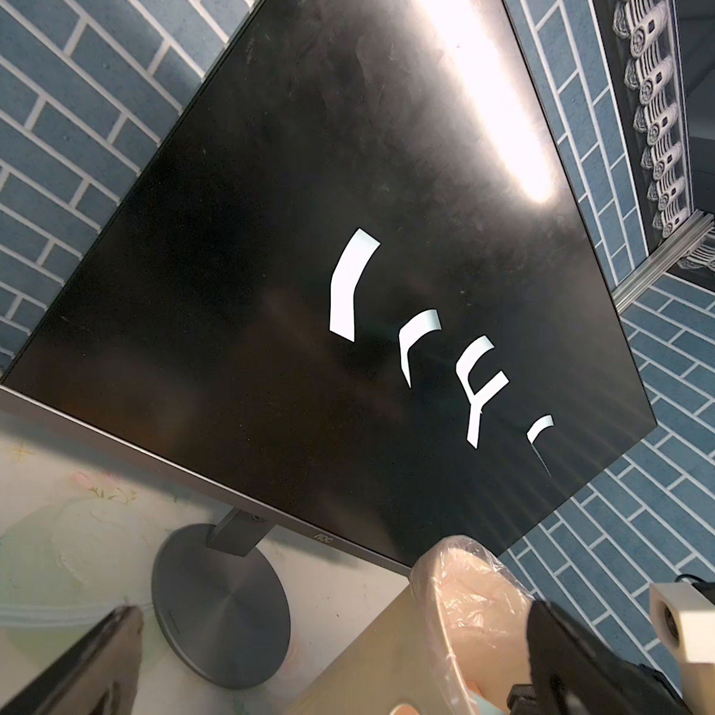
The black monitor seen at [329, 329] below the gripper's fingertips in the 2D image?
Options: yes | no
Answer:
no
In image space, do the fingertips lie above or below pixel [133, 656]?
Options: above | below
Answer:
above
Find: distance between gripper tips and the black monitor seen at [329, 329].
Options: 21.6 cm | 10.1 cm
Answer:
21.6 cm
